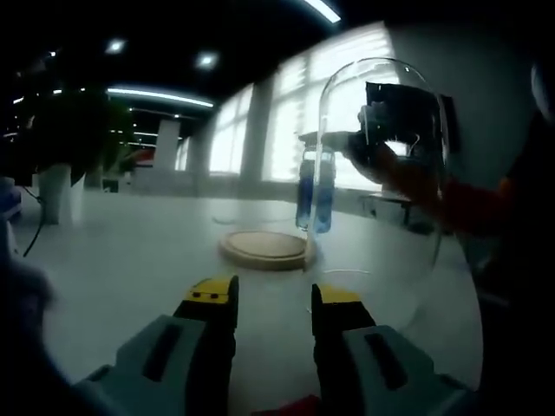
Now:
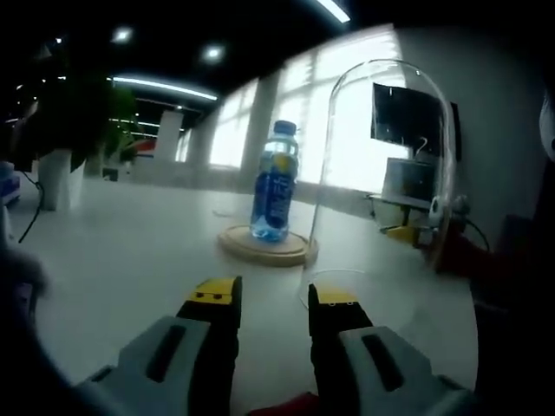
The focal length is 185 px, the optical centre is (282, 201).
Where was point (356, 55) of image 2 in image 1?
[350, 54]
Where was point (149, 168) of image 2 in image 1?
[149, 178]
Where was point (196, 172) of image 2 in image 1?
[196, 179]
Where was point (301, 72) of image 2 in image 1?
[295, 74]
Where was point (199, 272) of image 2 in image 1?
[201, 278]
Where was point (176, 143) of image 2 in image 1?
[175, 152]
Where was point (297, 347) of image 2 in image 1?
[298, 348]
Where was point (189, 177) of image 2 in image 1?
[189, 185]
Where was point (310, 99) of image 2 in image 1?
[305, 101]
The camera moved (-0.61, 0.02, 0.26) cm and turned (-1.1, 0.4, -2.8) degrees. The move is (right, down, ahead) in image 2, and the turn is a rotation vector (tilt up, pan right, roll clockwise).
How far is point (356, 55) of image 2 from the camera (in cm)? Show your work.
Same point in image 1: (350, 54)
Lens distortion: too large to triangulate
Estimated depth ≈ 140.2 cm
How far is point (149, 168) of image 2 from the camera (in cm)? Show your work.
Same point in image 1: (149, 178)
Lens distortion: too large to triangulate
Estimated depth ≈ 91.1 cm
